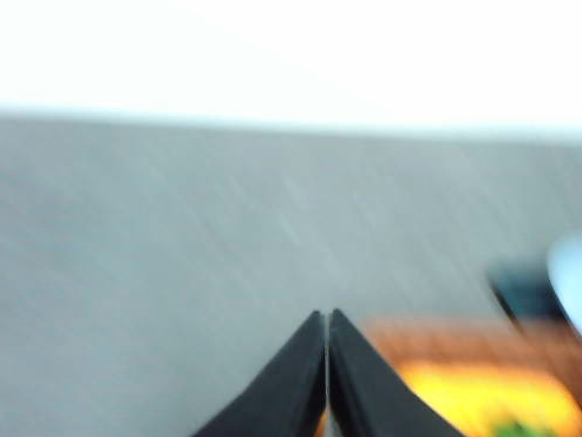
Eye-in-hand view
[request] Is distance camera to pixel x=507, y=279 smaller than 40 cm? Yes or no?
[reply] no
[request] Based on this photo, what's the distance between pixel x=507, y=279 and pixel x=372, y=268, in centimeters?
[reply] 14.2 cm
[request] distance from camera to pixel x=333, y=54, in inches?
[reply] 30.0 in
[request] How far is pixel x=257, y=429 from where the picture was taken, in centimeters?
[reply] 7.9 cm
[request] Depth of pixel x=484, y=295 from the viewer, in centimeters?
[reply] 53.3 cm
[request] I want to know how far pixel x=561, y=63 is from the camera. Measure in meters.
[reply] 0.804 m
